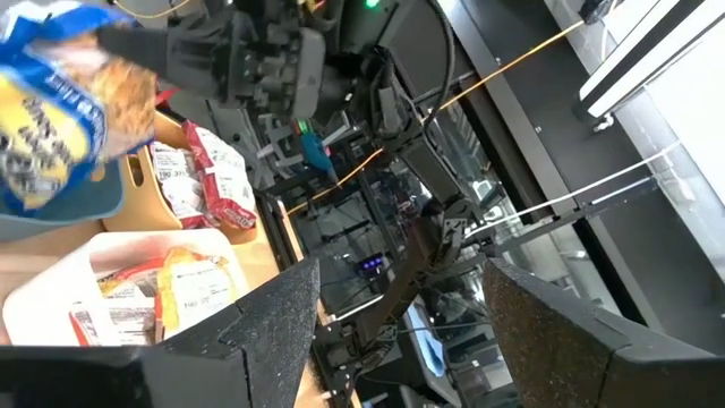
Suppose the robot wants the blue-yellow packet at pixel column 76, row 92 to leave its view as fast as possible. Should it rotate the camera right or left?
right
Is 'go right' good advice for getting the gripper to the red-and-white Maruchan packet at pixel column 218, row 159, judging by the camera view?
no
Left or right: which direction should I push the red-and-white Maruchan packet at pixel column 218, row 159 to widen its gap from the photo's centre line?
left
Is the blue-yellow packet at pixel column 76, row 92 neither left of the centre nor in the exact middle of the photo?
no
